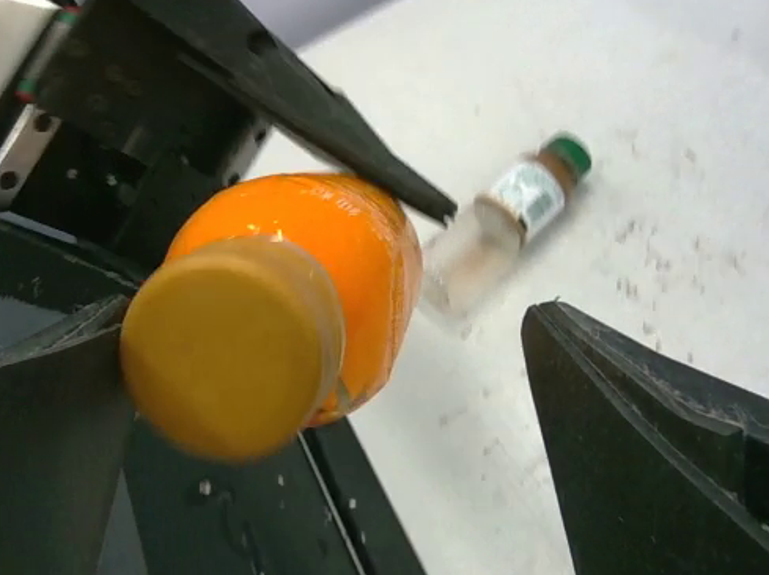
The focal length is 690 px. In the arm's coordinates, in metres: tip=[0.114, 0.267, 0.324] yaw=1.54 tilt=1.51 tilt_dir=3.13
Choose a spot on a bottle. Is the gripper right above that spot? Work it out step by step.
Bottle: pixel (472, 253)
Going straight down, the gripper lands at: (335, 311)
Gap right in the image: about 0.005 m
Gap up in the image: about 0.223 m
Image right, in the arm's axes = (cos(yaw), sin(yaw)) = (cos(1.54), sin(1.54)) = (0.031, 1.000)
Image up, in the arm's axes = (-sin(yaw), cos(yaw)) = (-1.000, 0.031)
Move = gap right * image right + gap up * image up = 0.005 * (0.031, 1.000) + 0.223 * (-1.000, 0.031) = (-0.223, 0.012) m
New position = tip + move = (0.114, 0.267) + (-0.223, 0.012) = (-0.109, 0.279) m
Distance to move = sqrt((-0.223)^2 + 0.012^2) = 0.223 m
Lined up (within 0.02 m)? 0.223 >= 0.02, so no
